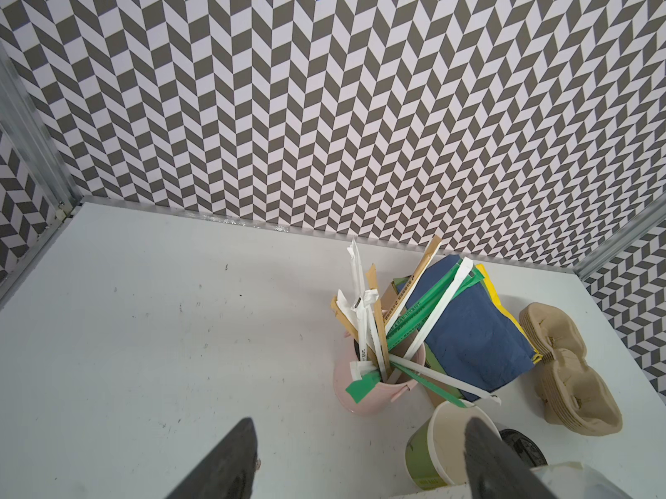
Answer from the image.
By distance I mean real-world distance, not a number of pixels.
the spot at pixel (x=169, y=307) distance from the spot at pixel (x=183, y=28): 34.5 centimetres
3D dist the spot at pixel (x=193, y=232) to the spot at pixel (x=351, y=37): 38.0 centimetres
camera-to-spot at pixel (x=193, y=232) distance: 51.2 centimetres
depth to the spot at pixel (x=351, y=37): 38.5 centimetres
which farther the spot at pixel (x=183, y=28) or the spot at pixel (x=407, y=114): the spot at pixel (x=407, y=114)
the spot at pixel (x=195, y=226) distance from the spot at pixel (x=407, y=114): 40.8 centimetres
the spot at pixel (x=169, y=307) or the spot at pixel (x=195, y=226) nearer camera: the spot at pixel (x=169, y=307)
